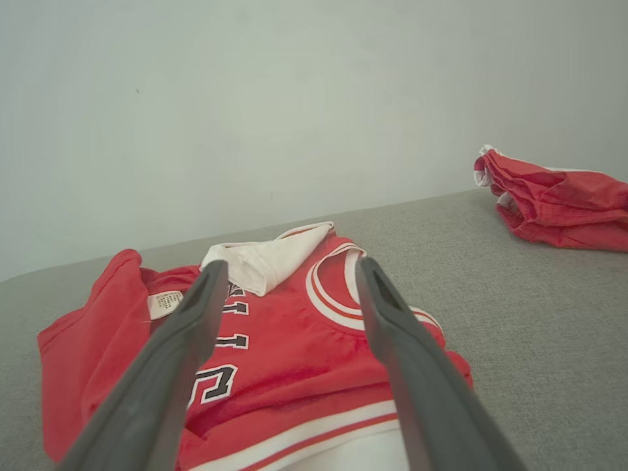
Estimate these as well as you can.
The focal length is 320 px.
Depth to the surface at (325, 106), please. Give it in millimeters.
575 millimeters.
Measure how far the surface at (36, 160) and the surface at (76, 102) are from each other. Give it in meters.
0.172 meters.
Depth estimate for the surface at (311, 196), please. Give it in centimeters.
64.2 centimeters.
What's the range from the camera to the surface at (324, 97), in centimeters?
56.9 centimeters.
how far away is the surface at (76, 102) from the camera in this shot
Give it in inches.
23.6 inches.
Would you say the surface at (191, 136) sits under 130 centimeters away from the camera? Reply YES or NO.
YES.
